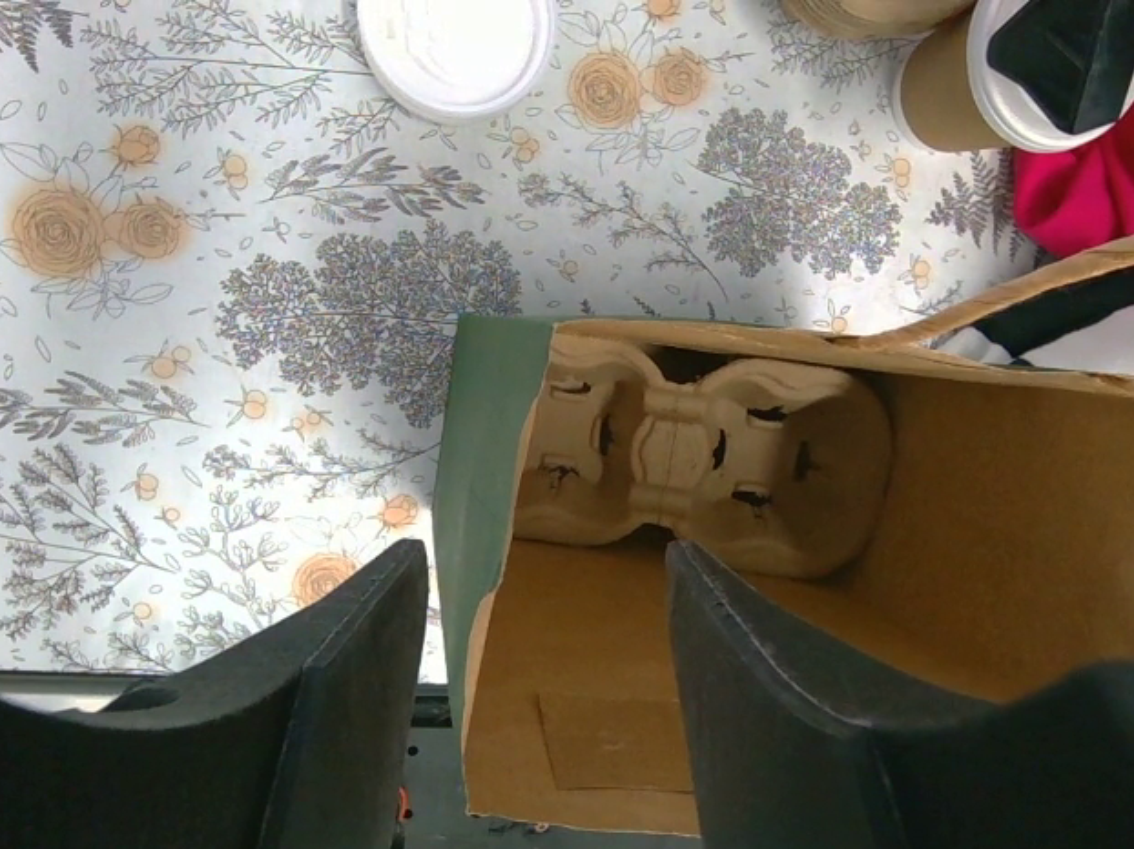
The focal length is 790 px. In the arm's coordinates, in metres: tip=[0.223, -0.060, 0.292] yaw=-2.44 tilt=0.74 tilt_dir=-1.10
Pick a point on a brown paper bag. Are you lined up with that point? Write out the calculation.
Brown paper bag: pixel (1096, 529)
Going straight down, the gripper lands at: (449, 398)
Offset right in the picture ≈ 0.196 m
Offset up in the picture ≈ -0.024 m
Picture right, in the arm's axes = (cos(yaw), sin(yaw)) = (cos(-2.44), sin(-2.44)) = (-0.764, -0.645)
Picture up, in the arm's axes = (-sin(yaw), cos(yaw)) = (0.645, -0.764)
Move = offset right × picture right + offset up × picture up = 0.196 × (-0.764, -0.645) + (-0.024) × (0.645, -0.764) = (-0.165, -0.108) m
Goal = tip + move = (0.223, -0.060) + (-0.165, -0.108) = (0.058, -0.168) m
Distance to move = √((-0.165)² + (-0.108)²) = 0.197 m
Lined up (within 0.02 m)? 0.197 ≥ 0.02, so no
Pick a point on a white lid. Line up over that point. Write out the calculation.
White lid: pixel (458, 53)
Going straight down, the gripper lands at: (449, 398)
Offset right in the picture ≈ 0.005 m
Offset up in the picture ≈ 0.169 m
Picture right, in the arm's axes = (cos(yaw), sin(yaw)) = (cos(-2.44), sin(-2.44)) = (-0.764, -0.645)
Picture up, in the arm's axes = (-sin(yaw), cos(yaw)) = (0.645, -0.764)
Move = offset right × picture right + offset up × picture up = 0.005 × (-0.764, -0.645) + 0.169 × (0.645, -0.764) = (0.105, -0.132) m
Goal = tip + move = (0.223, -0.060) + (0.105, -0.132) = (0.328, -0.192) m
Distance to move = √(0.105² + (-0.132)²) = 0.169 m
Lined up already (within 0.02 m)? 0.169 ≥ 0.02, so no
